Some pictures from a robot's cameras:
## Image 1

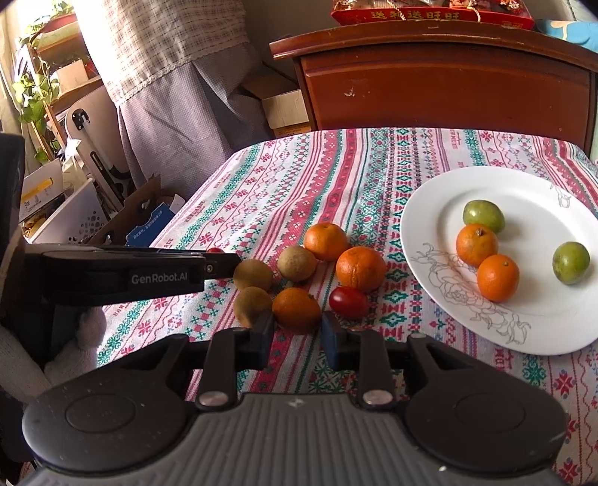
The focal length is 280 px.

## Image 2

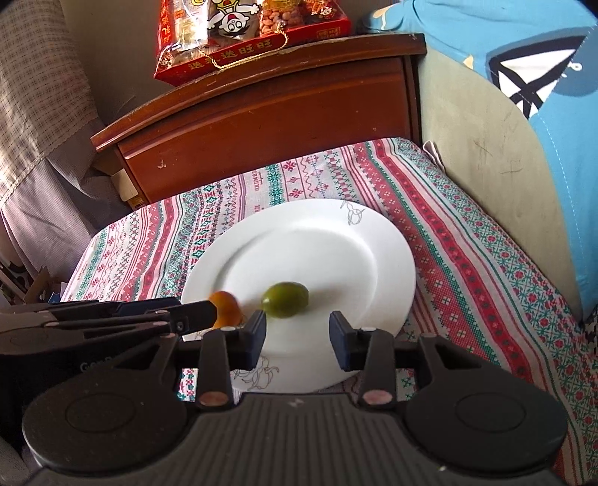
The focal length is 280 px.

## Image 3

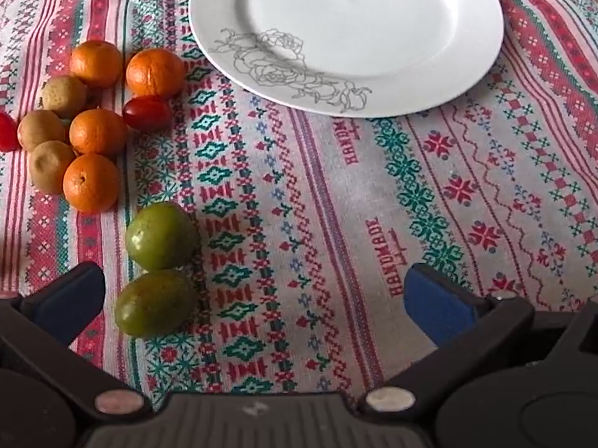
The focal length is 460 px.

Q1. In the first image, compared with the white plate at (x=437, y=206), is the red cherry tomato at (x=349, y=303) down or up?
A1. Down

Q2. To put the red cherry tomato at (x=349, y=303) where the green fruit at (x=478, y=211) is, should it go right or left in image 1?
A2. Right

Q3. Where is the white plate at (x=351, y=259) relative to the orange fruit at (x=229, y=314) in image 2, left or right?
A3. Right

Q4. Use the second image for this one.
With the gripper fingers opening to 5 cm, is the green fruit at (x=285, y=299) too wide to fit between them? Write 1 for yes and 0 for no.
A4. 0

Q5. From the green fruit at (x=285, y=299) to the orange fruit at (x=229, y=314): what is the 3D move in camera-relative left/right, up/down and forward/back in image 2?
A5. Left: 4.3 cm / down: 1.2 cm / forward: 0.0 cm

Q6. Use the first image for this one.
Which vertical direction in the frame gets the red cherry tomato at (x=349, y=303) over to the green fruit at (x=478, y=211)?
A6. Up

